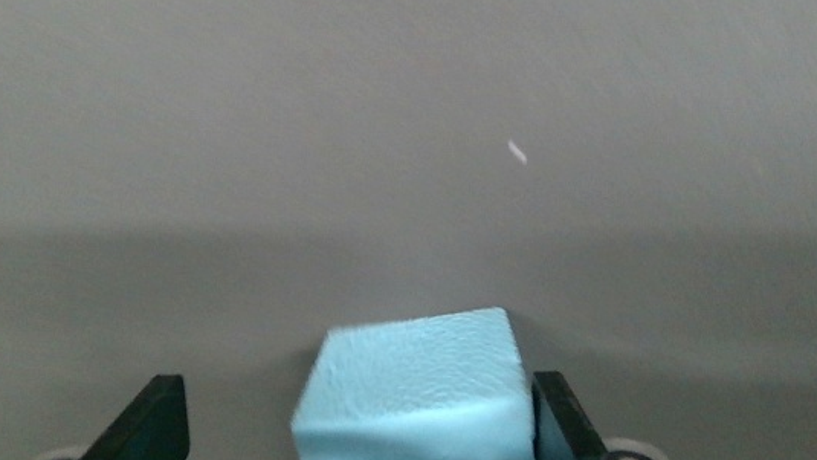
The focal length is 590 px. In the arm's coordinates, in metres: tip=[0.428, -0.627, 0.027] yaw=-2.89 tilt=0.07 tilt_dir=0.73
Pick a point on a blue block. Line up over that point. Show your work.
Blue block: at (413, 422)
Going straight down, the gripper lands at: (361, 412)
Error right in the image: about 0.016 m
Error up in the image: about 0.008 m
Image right, in the arm's axes = (cos(yaw), sin(yaw)) = (cos(-2.89), sin(-2.89)) = (-0.969, -0.249)
Image up, in the arm's axes = (-sin(yaw), cos(yaw)) = (0.249, -0.969)
Move = error right * image right + error up * image up = 0.016 * (-0.969, -0.249) + 0.008 * (0.249, -0.969) = (-0.014, -0.012) m
Goal = tip + move = (0.428, -0.627) + (-0.014, -0.012) = (0.414, -0.639) m
Length of the move = sqrt((-0.014)^2 + (-0.012)^2) = 0.018 m
Lined up already (within 0.02 m)? 0.018 < 0.02, so yes
